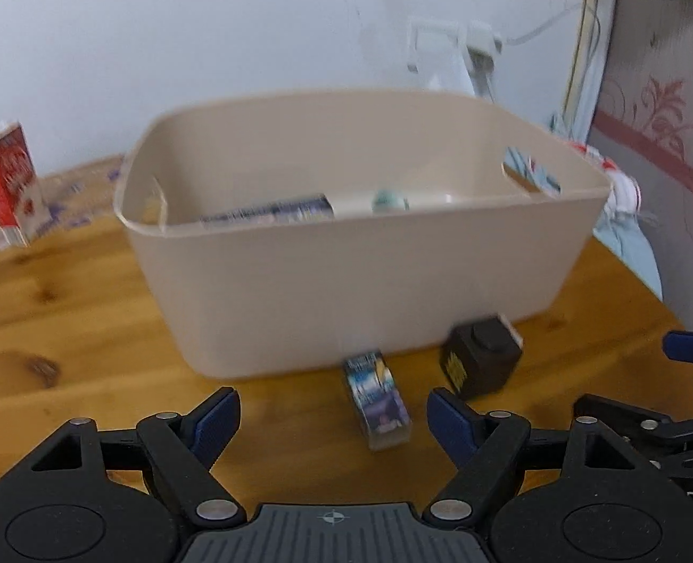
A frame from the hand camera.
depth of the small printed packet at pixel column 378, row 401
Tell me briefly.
Close to 20.1 cm.
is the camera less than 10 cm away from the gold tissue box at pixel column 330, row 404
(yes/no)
I don't see the gold tissue box anywhere in the frame.
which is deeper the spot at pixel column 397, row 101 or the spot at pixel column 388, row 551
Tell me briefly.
The spot at pixel column 397, row 101 is the farther one.
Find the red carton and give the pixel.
column 8, row 185
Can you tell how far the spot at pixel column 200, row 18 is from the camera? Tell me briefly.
Approximately 44.0 cm.
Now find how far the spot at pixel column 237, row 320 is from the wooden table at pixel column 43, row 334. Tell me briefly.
Best guess: 20.1 cm.
